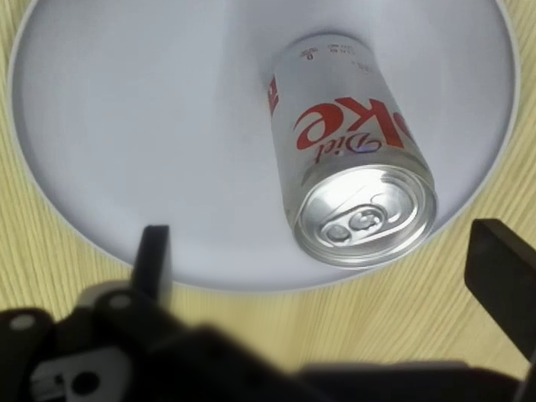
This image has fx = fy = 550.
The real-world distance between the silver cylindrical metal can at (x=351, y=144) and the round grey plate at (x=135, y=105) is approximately 5.6 in.
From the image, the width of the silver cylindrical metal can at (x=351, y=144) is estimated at 2.1 in.
